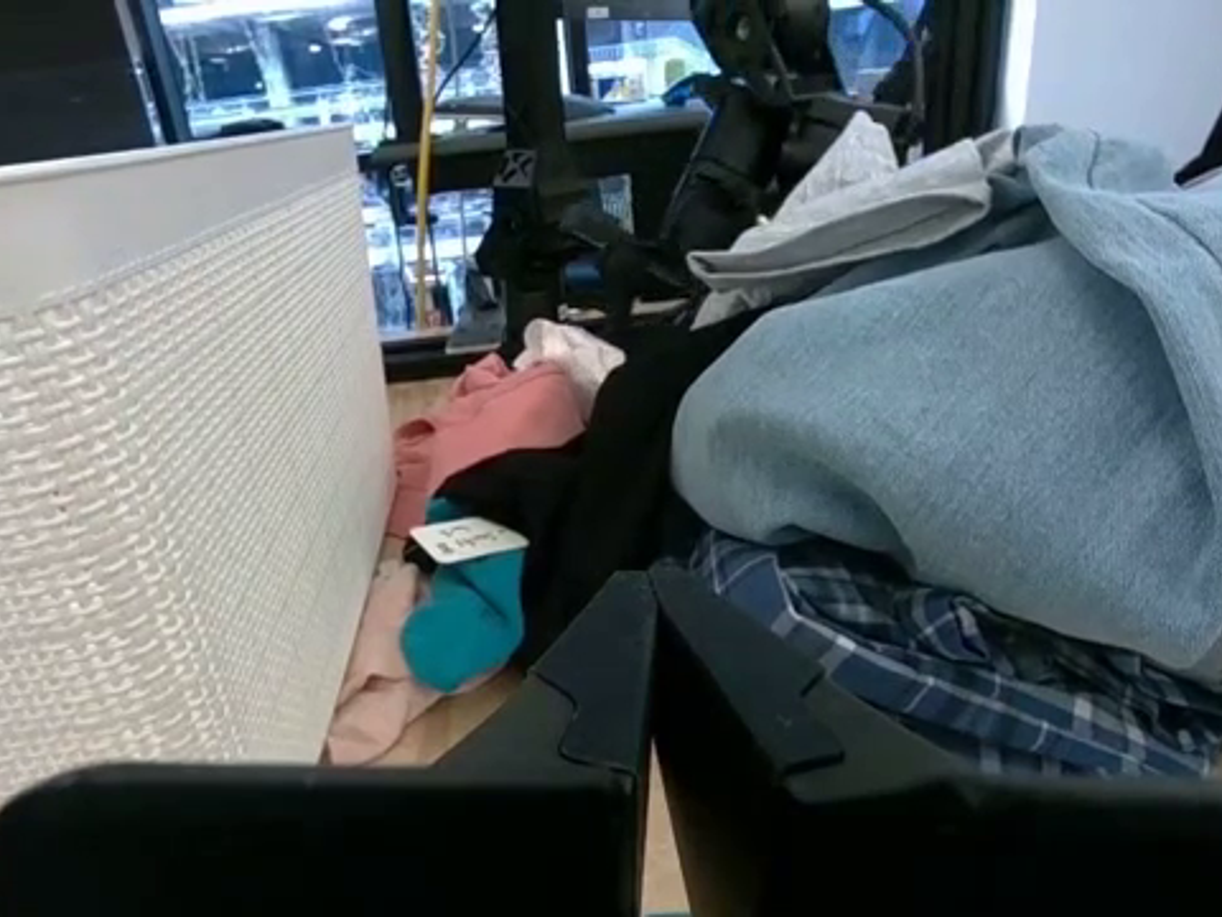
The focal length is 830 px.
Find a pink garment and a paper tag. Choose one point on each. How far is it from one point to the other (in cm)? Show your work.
Pink garment: at (510, 411), depth ≈ 49.3 cm
Paper tag: at (459, 538), depth ≈ 41.8 cm
Gap in the image plane ≈ 7.3 cm
Depth gap = 49.3 - 41.8 = 7.5 cm
Distance = sqrt(gap in the image plane^2 + depth gap^2) = sqrt(7.3^2 + 7.5^2) = 10.5 cm
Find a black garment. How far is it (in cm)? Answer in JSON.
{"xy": [584, 495], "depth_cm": 40.8}
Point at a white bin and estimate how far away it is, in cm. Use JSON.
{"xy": [64, 411], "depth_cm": 18.2}
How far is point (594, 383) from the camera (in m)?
0.504
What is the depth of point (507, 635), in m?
0.353
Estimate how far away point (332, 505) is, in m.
0.357
